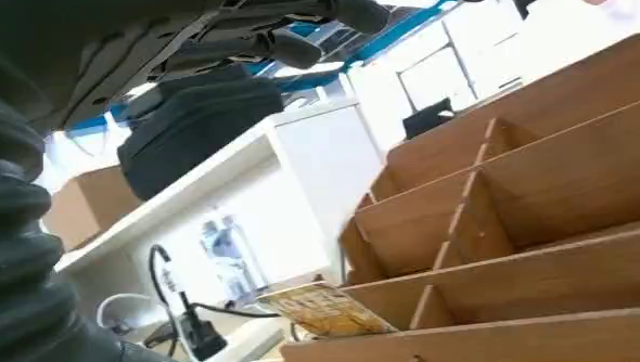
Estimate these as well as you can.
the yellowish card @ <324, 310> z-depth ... 20.2 cm.
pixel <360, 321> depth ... 20.0 cm.
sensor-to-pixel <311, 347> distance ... 23.4 cm.
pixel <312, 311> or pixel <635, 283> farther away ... Pixel <312, 311>.
